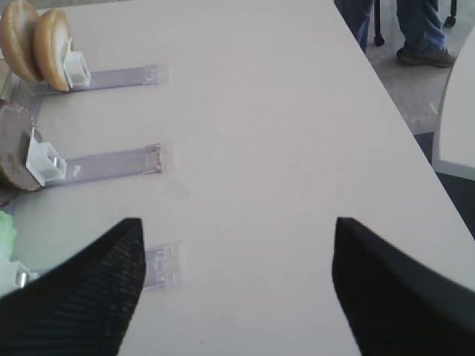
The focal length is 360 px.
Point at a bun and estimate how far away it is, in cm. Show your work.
Position in the image: (53, 30)
Endpoints: (33, 49), (65, 50)
Apparent size = sqrt((65 - 33)^2 + (50 - 49)^2) = 32 px
True size: about 3.7 cm
Depth = focal length * true size / apparent size = 360 * 3.7 / 32 = 41.6 cm
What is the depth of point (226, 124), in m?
0.439
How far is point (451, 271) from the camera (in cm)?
32.6
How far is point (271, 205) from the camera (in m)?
0.370
